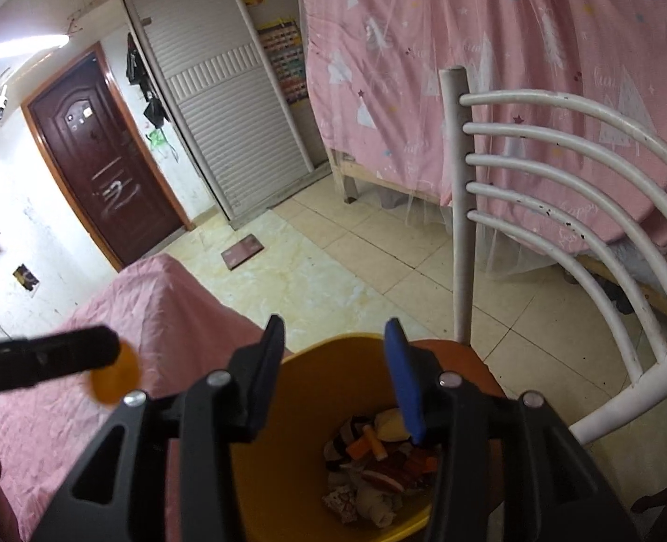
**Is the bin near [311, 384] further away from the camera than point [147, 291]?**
yes

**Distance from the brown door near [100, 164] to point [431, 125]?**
2.575 metres or so.

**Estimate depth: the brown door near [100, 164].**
The depth is 1.768 metres.

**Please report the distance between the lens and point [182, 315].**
0.267 metres or so.

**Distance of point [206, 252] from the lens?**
About 1.980 metres from the camera.

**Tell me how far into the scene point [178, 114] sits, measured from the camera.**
Point [178, 114] sits about 1.459 metres away.

